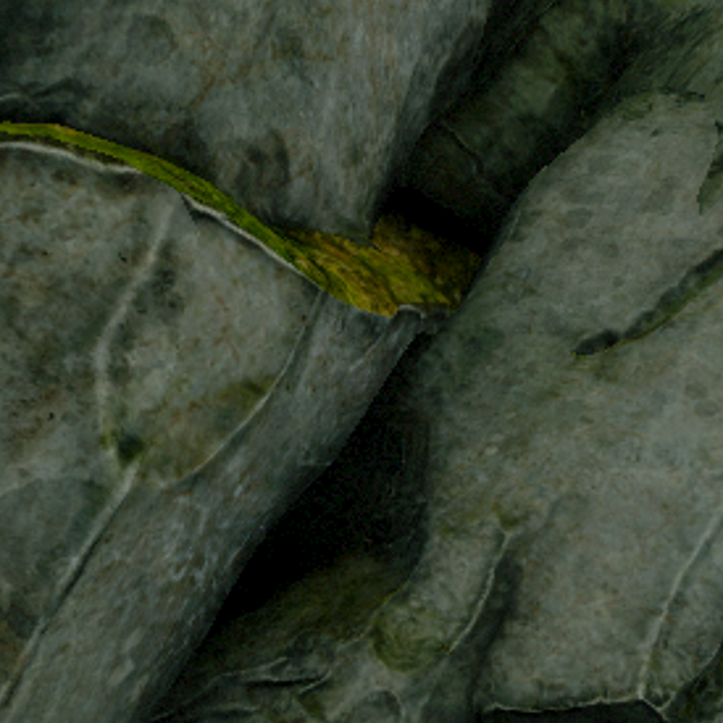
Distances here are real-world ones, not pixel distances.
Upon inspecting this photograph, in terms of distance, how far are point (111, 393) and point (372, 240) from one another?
325 cm

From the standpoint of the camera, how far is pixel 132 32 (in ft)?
14.0

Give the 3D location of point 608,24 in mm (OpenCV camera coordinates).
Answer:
(2172, -2827, 7571)

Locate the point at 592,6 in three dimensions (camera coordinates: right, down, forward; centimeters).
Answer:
(203, -296, 756)

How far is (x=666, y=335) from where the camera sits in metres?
4.81

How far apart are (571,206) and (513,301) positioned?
33.2 inches

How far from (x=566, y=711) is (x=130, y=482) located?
2.37m

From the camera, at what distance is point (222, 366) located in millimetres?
3961

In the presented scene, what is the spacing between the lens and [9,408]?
11.4 feet

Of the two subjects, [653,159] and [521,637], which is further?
[653,159]

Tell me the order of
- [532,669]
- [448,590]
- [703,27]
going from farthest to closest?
[703,27]
[448,590]
[532,669]

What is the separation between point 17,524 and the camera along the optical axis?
133 inches

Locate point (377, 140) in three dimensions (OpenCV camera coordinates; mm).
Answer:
(151, -1456, 6088)

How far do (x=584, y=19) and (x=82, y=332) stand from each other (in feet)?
18.6

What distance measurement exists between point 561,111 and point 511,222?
1542mm

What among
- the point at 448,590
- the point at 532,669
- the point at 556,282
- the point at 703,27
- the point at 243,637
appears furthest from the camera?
the point at 703,27

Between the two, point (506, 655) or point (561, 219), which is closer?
point (506, 655)

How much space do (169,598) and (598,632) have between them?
7.05ft

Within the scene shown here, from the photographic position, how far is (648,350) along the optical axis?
4.80m

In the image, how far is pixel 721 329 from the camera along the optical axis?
466 centimetres

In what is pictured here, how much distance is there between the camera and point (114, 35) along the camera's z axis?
13.9ft

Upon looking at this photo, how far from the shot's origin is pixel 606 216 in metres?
5.66

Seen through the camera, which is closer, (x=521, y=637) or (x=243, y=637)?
(x=521, y=637)
